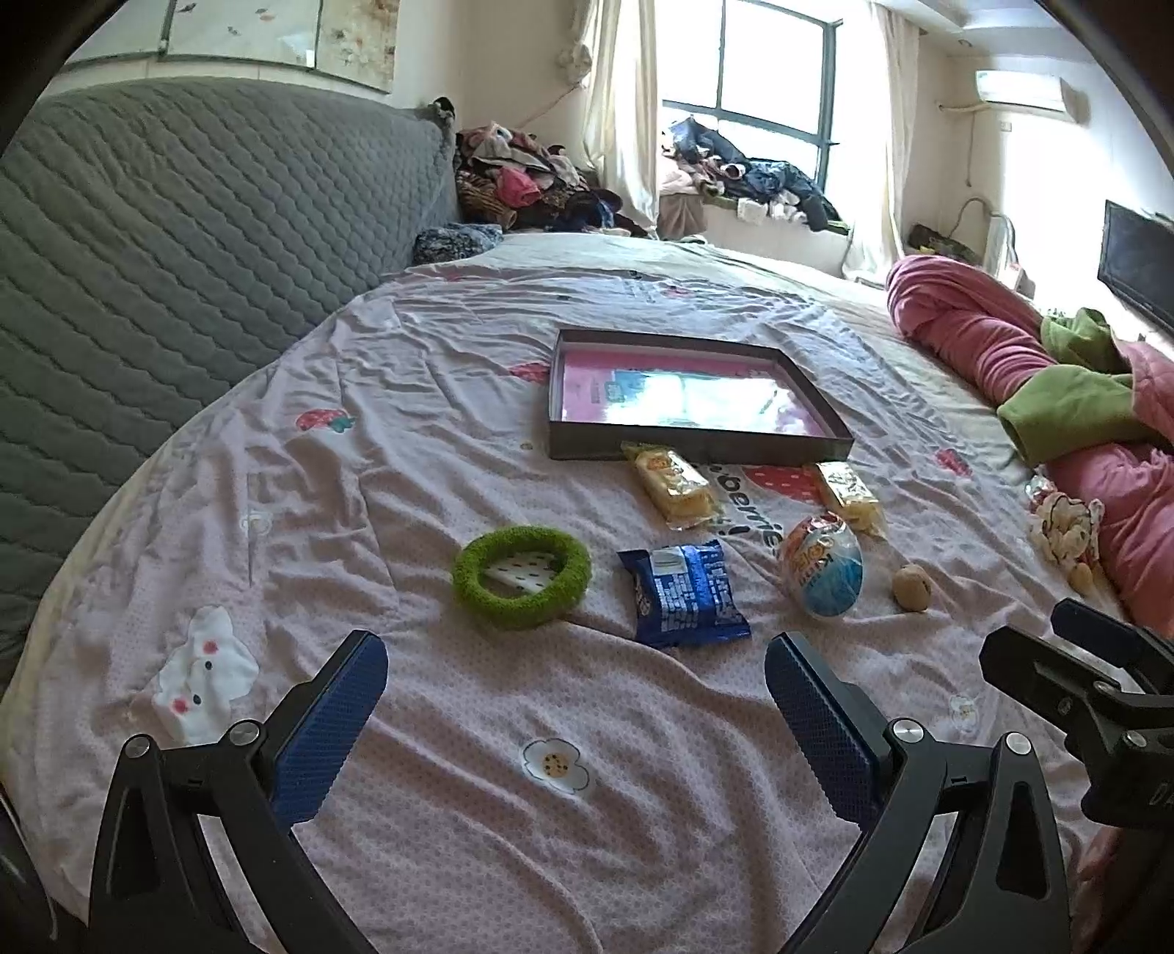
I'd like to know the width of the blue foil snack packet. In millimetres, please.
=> 57 millimeters
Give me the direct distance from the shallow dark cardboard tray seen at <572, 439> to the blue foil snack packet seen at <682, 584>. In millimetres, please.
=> 178 millimeters
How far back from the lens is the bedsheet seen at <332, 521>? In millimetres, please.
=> 305 millimeters
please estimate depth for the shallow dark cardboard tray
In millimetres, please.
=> 387 millimeters
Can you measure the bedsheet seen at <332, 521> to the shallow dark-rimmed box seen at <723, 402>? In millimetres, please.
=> 410 millimeters
